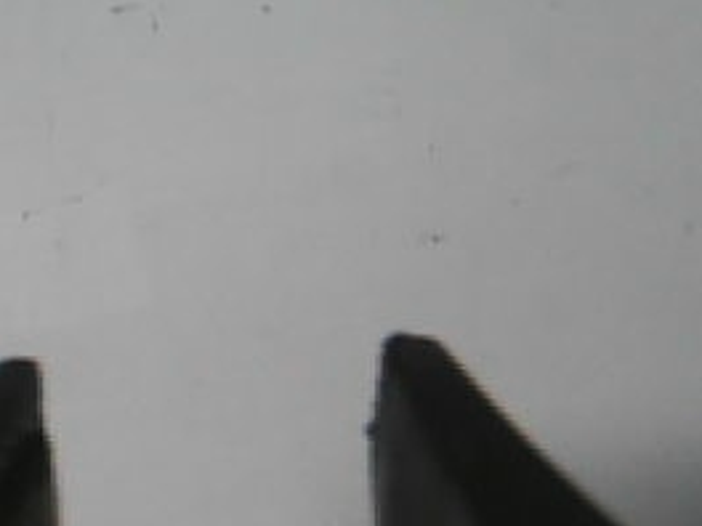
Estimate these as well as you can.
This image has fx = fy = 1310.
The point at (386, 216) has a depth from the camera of 306 mm.
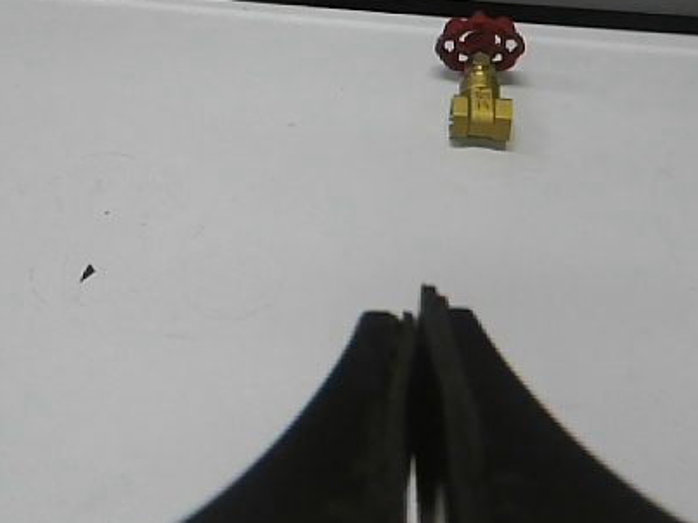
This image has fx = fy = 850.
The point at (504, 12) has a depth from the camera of 555 mm.
